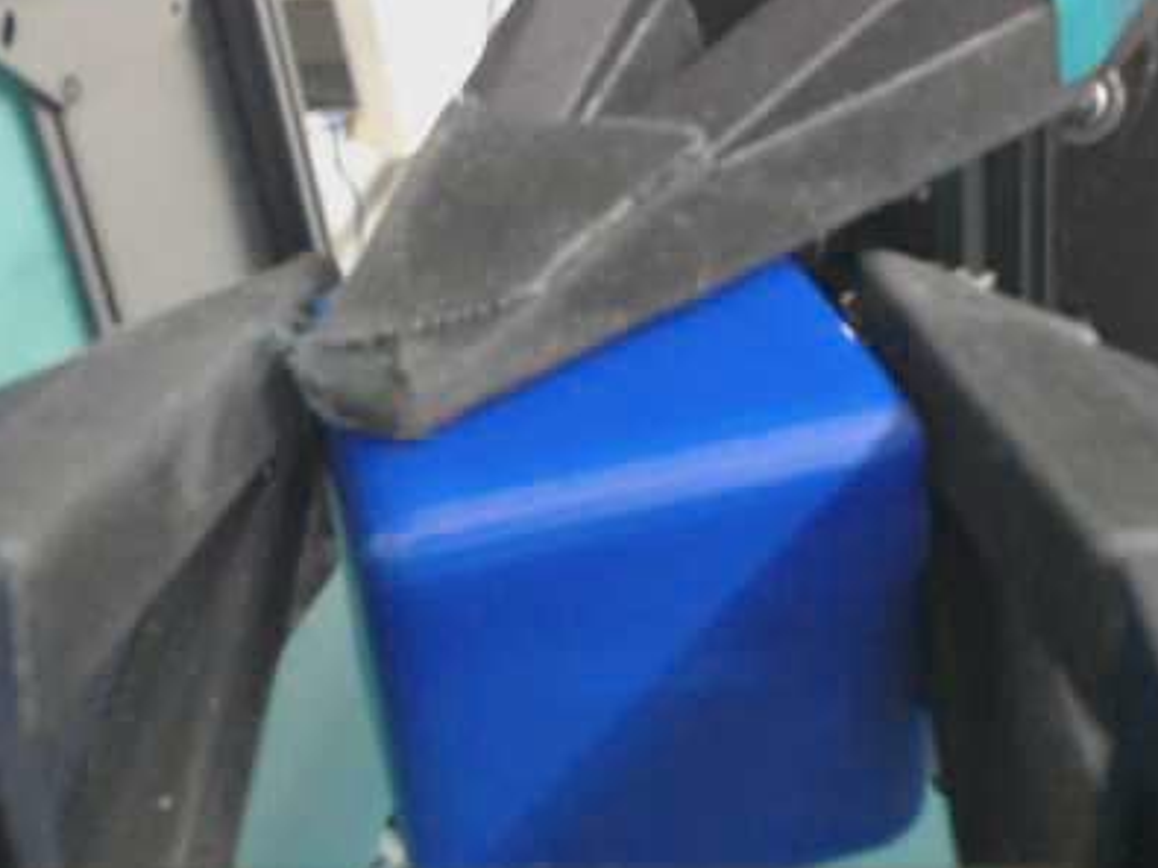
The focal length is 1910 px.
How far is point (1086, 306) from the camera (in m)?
0.223
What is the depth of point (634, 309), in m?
0.138
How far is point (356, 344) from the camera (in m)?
0.132
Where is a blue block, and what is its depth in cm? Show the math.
Pixel: (643, 579)
Edge pixels: (370, 646), (923, 541)
Size in the image = sqrt((923 - 370)^2 + (646 - 541)^2) = 563 px
Physical size ≈ 3.7 cm
Distance = focal length * physical size / size in the image = 1910 * 3.7 / 563 = 12.6 cm
